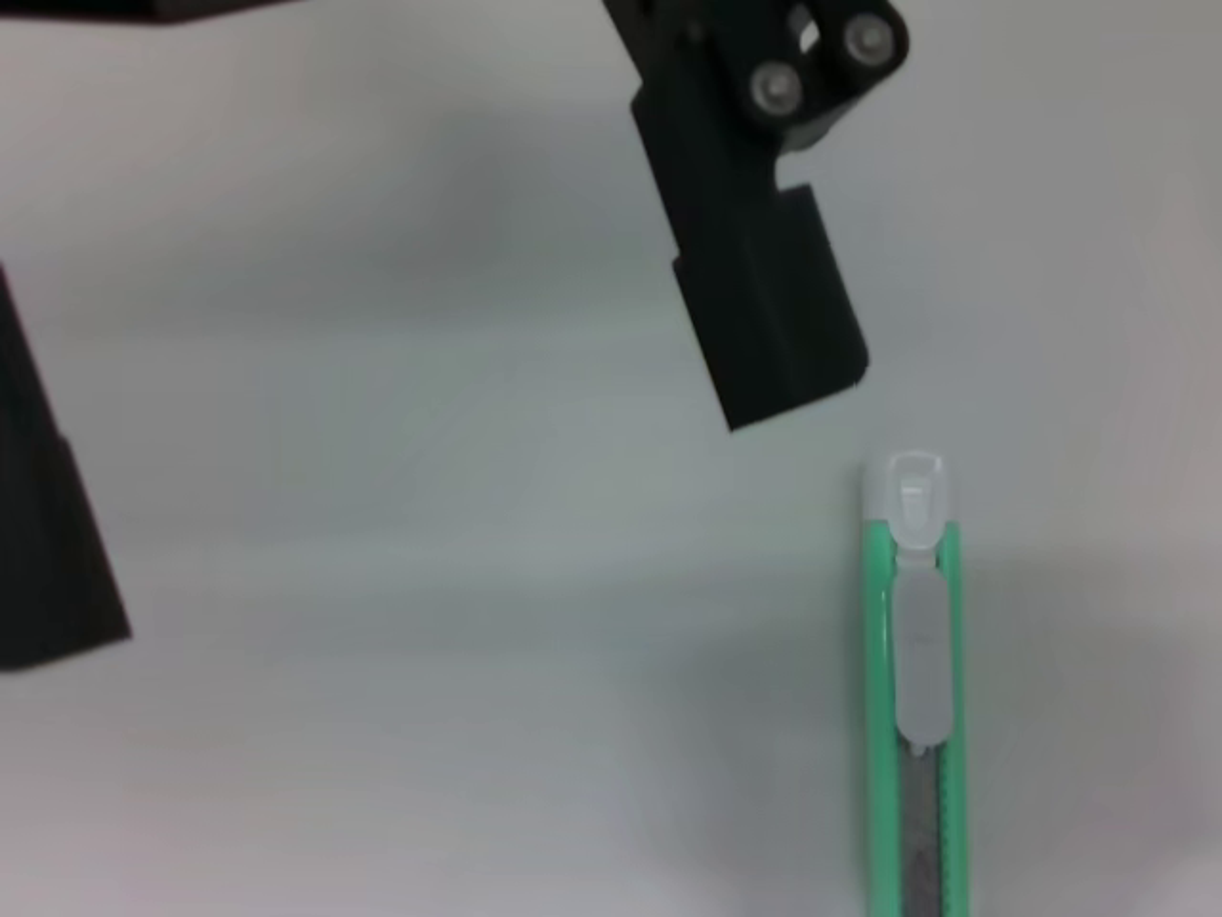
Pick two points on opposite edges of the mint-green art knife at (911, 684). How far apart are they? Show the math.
Actual span ≈ 1.6 cm
Edge pixels: (867, 685), (962, 683)
Span in the image = sqrt((962 - 867)^2 + (685 - 683)^2) = 95 px
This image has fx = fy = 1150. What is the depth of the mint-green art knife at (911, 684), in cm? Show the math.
Distance = focal length * actual span / span in the image = 1150 * 1.6 / 95 = 19.4 cm
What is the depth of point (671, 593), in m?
0.201
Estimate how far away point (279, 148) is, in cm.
21.7
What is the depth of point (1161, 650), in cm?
20.0
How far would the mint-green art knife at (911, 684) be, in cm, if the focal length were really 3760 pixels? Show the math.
Distance = focal length * actual span / span in the image = 3760 * 1.6 / 95 = 63.3 cm
